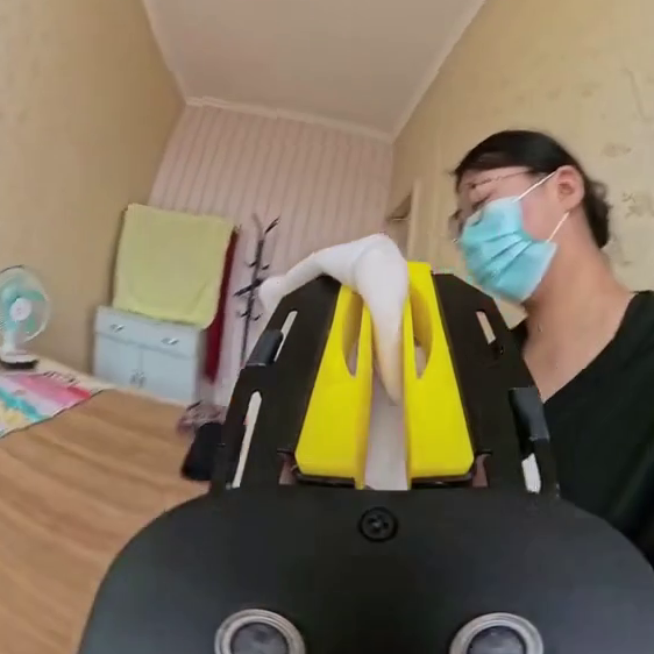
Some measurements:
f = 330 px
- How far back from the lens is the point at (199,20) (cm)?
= 183
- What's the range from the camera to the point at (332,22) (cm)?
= 176
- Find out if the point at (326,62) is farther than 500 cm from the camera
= No
